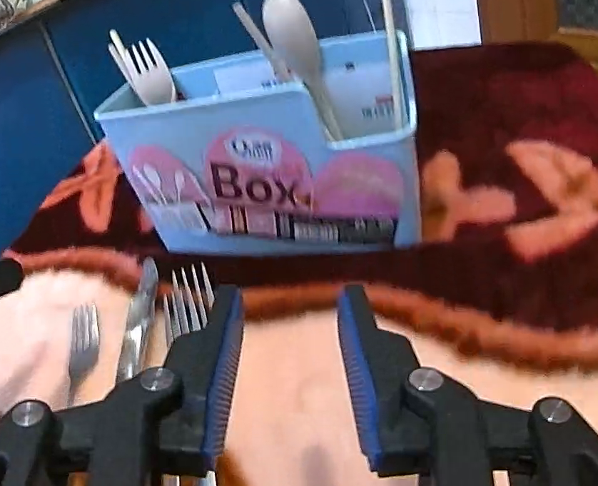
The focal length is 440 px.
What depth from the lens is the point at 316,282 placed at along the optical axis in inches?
9.89

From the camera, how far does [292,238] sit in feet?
0.879

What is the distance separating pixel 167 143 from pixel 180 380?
184 millimetres

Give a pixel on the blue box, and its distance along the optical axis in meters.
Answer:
(271, 156), 0.228 meters

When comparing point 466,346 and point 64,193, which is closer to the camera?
point 466,346

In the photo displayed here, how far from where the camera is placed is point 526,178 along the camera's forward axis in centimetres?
27.2

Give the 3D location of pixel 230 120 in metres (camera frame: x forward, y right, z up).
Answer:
(0.216, -0.035, 0.062)

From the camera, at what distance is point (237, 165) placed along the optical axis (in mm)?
237

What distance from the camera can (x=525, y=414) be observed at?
76 mm

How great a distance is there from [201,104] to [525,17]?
134.0 centimetres

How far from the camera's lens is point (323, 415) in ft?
0.622

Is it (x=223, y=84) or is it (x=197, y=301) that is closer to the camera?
(x=197, y=301)

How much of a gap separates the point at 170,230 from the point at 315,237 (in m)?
0.105

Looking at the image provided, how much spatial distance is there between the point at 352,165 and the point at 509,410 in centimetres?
16.4

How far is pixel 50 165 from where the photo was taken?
2.332 ft

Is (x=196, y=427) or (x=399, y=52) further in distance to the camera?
(x=399, y=52)

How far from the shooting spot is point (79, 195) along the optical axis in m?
0.408

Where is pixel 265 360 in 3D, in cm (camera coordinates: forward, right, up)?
(22.0, -1.7, -6.1)
